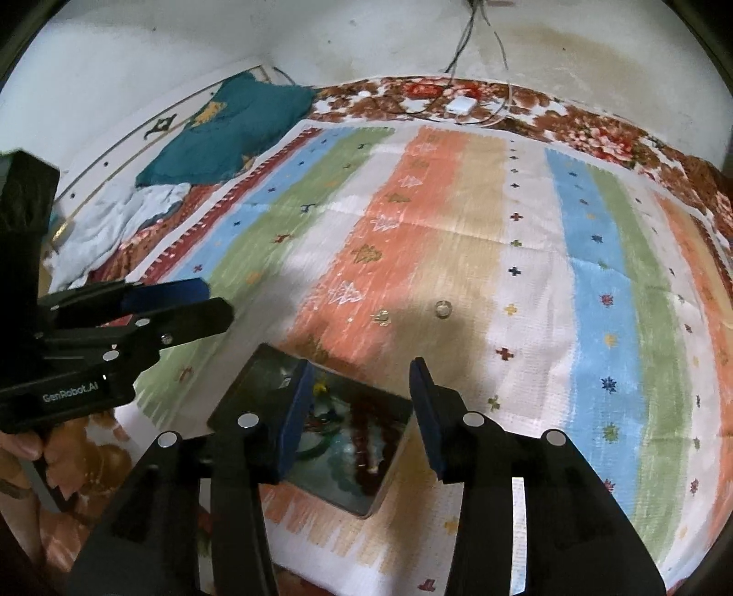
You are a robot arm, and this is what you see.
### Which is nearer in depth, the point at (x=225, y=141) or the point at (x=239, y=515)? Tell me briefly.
Closer: the point at (x=239, y=515)

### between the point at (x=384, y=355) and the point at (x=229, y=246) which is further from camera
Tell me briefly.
The point at (x=229, y=246), I'd say.

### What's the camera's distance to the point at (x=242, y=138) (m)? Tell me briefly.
Depth: 0.630 meters.

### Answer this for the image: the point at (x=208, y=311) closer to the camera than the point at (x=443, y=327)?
yes

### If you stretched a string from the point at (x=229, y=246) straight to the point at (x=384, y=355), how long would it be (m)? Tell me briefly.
roughly 0.328 meters

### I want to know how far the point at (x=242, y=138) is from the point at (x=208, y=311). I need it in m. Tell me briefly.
Roughly 0.728 meters in a straight line.

